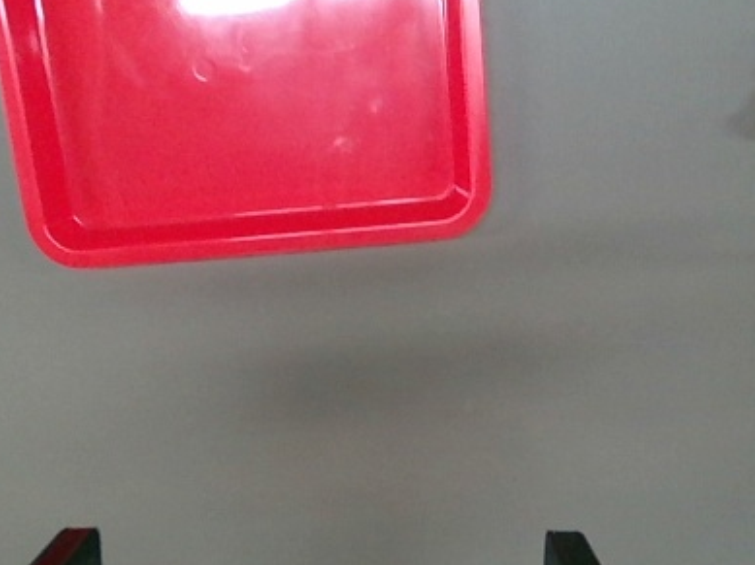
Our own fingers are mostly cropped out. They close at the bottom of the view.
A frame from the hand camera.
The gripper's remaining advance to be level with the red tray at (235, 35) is 38.8 centimeters.
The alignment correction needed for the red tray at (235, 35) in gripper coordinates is 8.8 centimeters left and 19.0 centimeters up.
